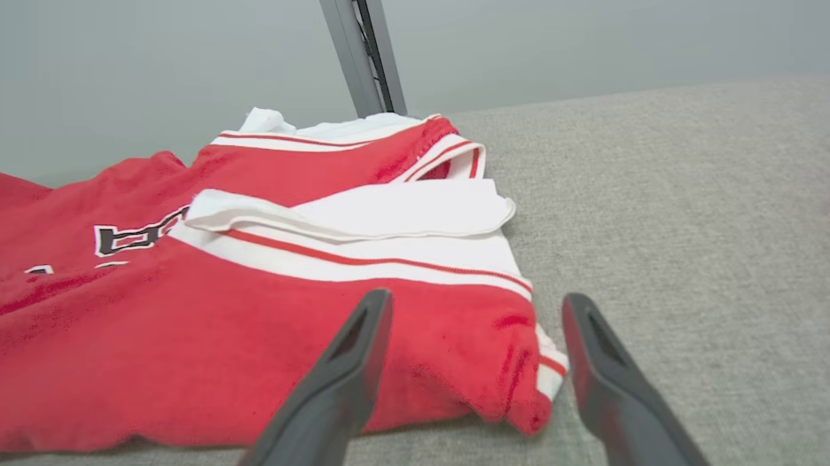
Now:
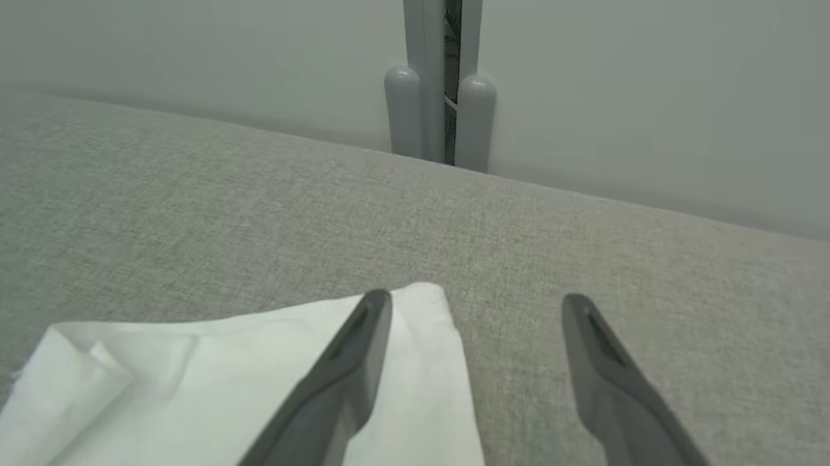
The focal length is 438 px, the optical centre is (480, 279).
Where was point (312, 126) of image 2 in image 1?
hidden
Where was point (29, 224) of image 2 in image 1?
hidden
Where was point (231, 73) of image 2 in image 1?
hidden
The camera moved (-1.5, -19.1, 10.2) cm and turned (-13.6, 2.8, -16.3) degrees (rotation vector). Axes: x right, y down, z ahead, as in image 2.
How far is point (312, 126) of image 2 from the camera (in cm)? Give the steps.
Match in image 1: hidden, so can't triangulate
Depth by eye: about 49.6 cm
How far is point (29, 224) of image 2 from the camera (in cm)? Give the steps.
Match in image 1: hidden, so can't triangulate
Depth by eye: about 17.4 cm
